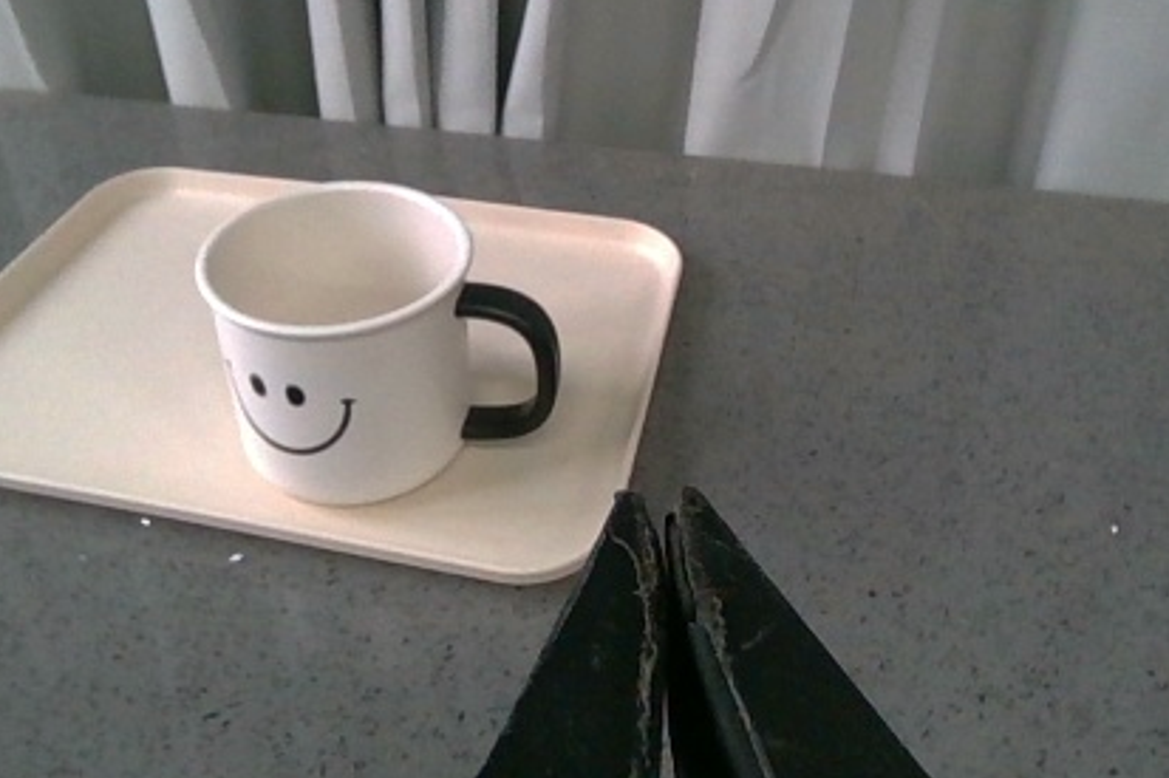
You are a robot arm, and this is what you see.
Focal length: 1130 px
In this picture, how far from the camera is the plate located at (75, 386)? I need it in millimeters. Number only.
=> 464
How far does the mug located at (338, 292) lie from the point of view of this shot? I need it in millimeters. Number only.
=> 434
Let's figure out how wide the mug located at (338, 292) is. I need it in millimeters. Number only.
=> 100
